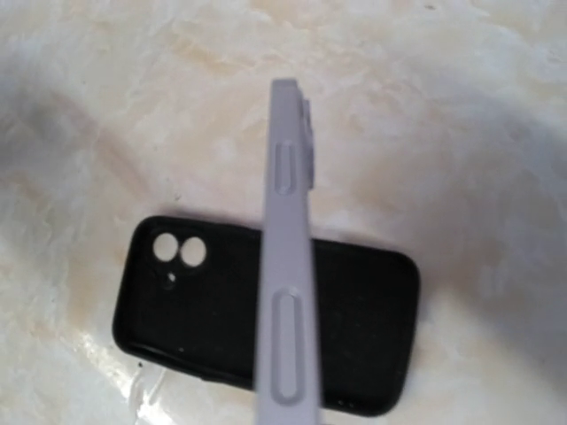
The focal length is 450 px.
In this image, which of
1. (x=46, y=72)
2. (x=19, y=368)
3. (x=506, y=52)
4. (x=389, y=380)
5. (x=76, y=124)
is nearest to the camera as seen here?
(x=389, y=380)

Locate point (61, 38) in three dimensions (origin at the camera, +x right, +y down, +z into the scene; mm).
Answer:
(-170, -136, 319)

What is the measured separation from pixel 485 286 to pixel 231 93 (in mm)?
174

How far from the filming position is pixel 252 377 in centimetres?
21.1

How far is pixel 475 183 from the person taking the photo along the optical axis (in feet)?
0.688

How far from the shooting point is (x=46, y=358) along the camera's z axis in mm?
248

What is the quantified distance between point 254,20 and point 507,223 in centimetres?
19.0

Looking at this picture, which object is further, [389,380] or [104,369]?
[104,369]

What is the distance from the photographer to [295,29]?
262mm

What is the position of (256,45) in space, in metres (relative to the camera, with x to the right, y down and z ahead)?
(-0.014, -0.102, 0.266)

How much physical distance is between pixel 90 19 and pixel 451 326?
0.322 m

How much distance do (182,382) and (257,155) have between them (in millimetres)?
126

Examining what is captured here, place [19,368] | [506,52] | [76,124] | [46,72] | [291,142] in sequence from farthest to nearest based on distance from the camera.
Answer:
[46,72] > [76,124] > [19,368] > [506,52] > [291,142]

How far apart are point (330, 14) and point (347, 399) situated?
0.214 meters

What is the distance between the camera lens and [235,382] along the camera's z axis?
212mm

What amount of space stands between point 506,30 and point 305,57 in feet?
0.379

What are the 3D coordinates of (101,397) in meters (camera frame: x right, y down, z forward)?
(-0.099, 0.103, 0.232)

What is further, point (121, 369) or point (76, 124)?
point (76, 124)

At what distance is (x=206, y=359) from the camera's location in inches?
8.63

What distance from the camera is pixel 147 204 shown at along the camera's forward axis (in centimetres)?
25.5

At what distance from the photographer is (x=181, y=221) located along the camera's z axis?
0.243 metres

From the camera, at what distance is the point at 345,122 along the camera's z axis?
0.776 ft
